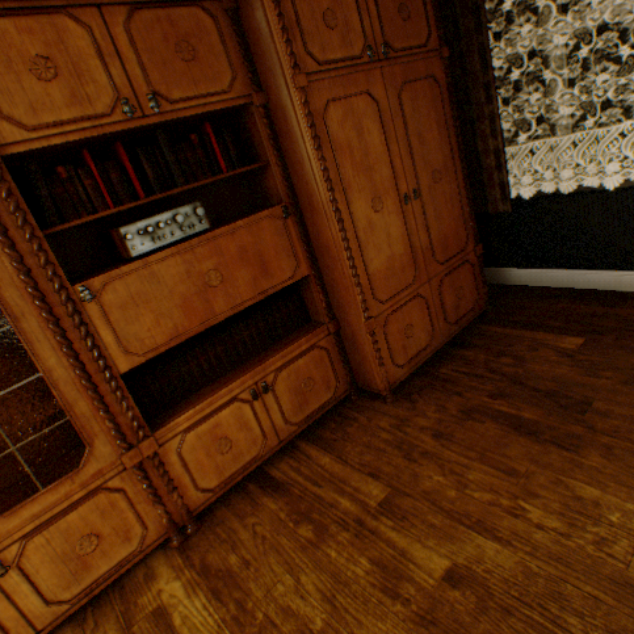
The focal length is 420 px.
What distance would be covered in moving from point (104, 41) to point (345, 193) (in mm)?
1323

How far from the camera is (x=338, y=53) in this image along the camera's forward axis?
226 cm

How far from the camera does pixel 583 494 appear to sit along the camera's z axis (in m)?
1.80

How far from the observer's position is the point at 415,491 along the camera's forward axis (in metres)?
2.10

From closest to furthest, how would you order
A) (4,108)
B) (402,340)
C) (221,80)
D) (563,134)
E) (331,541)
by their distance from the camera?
(4,108)
(331,541)
(221,80)
(402,340)
(563,134)

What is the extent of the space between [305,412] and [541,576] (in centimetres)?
153

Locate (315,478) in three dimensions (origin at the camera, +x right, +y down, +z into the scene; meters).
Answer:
(0.00, 0.91, 2.41)

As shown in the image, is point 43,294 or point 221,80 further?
point 221,80

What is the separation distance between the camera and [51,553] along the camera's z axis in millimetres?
1956

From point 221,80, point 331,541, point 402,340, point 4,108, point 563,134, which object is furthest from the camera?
point 563,134

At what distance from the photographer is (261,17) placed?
2060mm

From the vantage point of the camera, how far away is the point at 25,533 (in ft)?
6.19

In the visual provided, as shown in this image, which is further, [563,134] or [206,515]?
[563,134]

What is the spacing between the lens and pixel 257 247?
240cm

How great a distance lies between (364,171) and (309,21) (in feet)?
2.66

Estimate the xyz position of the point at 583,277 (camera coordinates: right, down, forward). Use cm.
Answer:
(218, -33, 334)

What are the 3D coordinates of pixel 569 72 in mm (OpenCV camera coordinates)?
(9945, -9622, 15871)

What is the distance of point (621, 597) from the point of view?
1426 millimetres

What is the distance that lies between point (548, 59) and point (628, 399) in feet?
7.92

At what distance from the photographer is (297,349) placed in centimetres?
265

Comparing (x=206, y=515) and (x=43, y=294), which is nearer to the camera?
(x=43, y=294)

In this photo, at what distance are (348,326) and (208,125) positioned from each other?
1.43 m

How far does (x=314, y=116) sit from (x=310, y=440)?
193 centimetres
